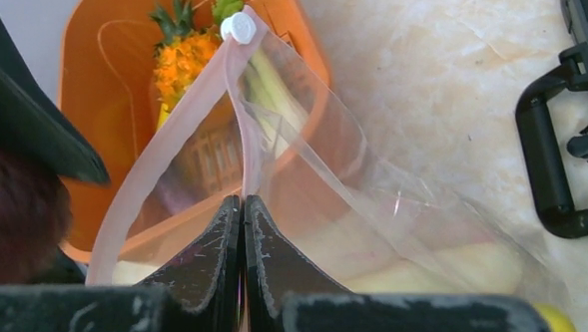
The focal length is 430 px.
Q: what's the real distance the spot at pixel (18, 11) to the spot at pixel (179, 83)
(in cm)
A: About 39.8 cm, straight-line.
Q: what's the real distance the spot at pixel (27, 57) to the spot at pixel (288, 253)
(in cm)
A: About 74.9 cm, straight-line.
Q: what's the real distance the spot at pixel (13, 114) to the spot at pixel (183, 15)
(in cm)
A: About 42.3 cm, straight-line.
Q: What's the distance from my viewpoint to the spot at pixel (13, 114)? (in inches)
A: It's roughly 5.8 in from the lens.
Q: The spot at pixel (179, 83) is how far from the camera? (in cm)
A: 44.2 cm, roughly.
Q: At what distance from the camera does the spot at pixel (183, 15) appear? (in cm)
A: Around 53.0 cm.
